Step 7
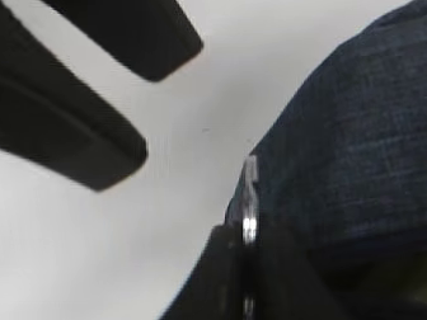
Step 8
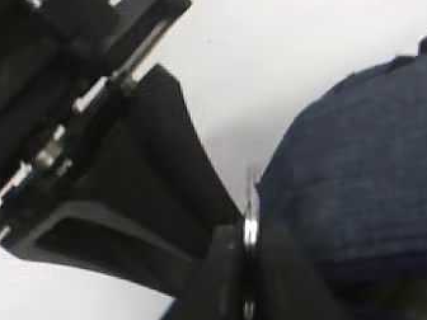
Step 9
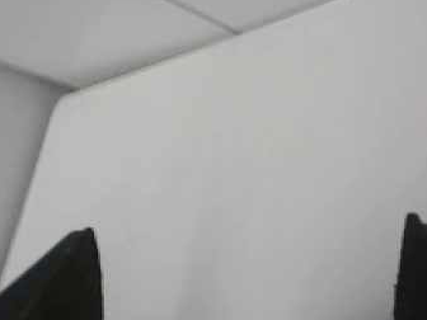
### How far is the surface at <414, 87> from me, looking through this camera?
333 mm

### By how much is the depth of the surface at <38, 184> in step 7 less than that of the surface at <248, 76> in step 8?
76 mm

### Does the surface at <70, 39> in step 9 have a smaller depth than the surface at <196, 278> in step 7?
no

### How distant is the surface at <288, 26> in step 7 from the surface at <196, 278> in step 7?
339 mm

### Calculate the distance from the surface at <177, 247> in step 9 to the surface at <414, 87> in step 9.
246 mm

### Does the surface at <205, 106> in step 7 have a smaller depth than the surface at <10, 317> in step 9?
no

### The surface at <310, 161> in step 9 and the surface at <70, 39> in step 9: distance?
322 mm

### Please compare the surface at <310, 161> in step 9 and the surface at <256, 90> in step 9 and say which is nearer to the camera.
the surface at <310, 161> in step 9

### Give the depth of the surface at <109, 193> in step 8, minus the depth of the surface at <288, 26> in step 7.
-223 mm

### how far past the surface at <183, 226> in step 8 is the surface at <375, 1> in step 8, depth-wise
260 mm

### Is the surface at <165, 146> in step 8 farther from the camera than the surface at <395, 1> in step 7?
no

